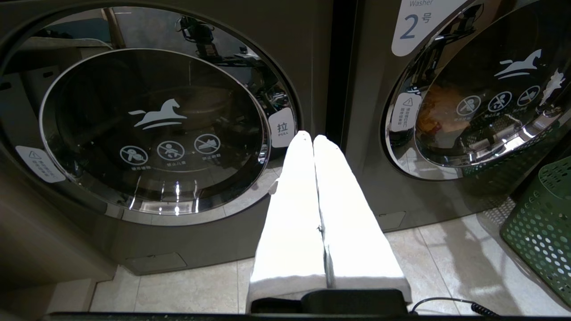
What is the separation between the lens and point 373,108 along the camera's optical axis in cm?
62.9

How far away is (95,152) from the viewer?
59.3 centimetres

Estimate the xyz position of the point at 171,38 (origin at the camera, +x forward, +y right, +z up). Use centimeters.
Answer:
(45.1, -17.1, 19.2)

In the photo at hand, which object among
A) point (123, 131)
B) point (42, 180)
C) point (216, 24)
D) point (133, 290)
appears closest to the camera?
point (216, 24)

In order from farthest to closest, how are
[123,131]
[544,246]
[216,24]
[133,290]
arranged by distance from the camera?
[133,290] → [544,246] → [123,131] → [216,24]

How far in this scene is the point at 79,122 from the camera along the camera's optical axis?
0.538 m

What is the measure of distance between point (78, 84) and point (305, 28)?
1.252 ft

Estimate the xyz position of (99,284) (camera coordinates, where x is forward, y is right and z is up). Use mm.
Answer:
(1008, -631, -413)

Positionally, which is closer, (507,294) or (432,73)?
(432,73)

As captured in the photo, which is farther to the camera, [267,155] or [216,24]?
[267,155]

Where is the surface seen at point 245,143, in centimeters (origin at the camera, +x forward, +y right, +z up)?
(64.0, -8.3, 4.5)

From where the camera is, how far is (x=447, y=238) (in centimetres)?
104.1

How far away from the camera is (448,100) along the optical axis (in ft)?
2.102

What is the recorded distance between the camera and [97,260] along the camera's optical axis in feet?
3.125

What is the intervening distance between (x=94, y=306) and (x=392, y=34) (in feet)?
3.768

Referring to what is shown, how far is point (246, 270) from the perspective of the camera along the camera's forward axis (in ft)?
3.313

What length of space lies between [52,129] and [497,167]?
3.663 feet

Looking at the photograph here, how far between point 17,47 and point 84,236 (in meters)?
0.591

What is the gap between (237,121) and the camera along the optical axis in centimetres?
59.5

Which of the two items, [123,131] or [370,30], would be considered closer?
[370,30]

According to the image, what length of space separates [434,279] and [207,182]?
78.4 centimetres

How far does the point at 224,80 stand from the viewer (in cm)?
52.0

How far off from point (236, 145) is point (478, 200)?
0.878 m
